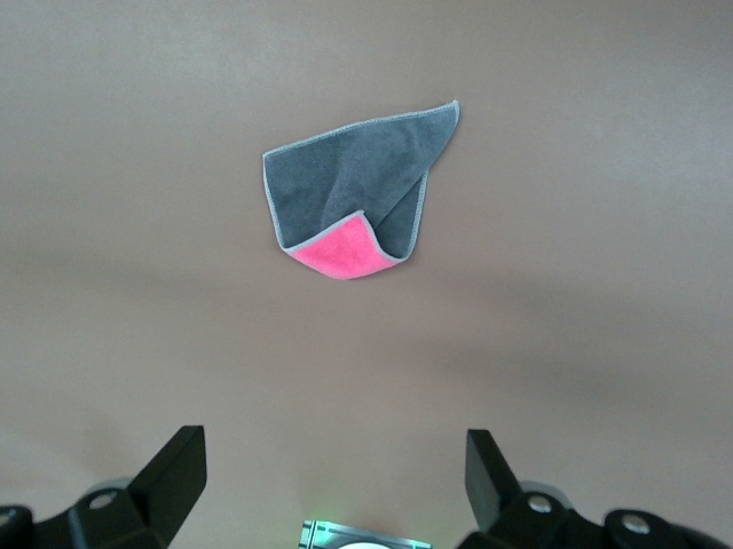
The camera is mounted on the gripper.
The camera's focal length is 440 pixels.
Input: Estimate the camera's range to the point at [364, 82]. Answer in meters. Just the number.
Output: 0.487
Input: Report the depth value at the point at [478, 157]. Answer in meters. Just the number.
Output: 0.503
Input: Verify: the point at [402, 150] has smaller depth from the camera than the point at [503, 472]. Yes or no?
Output: No.
Input: If I'm looking through this camera, how far away is the point at [341, 260], in meters? Just the number.
Output: 0.516
Input: What's the z-distance of the point at [127, 37] from the camera, in meters? Just the number.
Output: 0.483
Input: Camera-to-point at [417, 352] range, in meters? Just the number.
Output: 0.571
